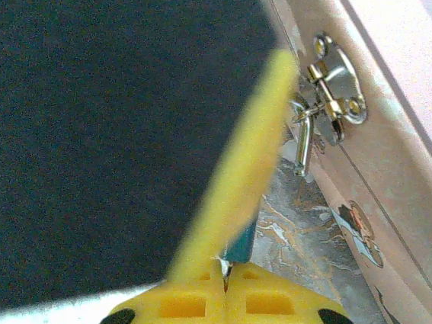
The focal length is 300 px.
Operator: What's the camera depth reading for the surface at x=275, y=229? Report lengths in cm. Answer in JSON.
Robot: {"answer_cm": 13.5}
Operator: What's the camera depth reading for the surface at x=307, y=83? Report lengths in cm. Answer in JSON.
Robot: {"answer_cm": 6.8}
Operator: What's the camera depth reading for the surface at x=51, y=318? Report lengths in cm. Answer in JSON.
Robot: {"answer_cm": 13.9}
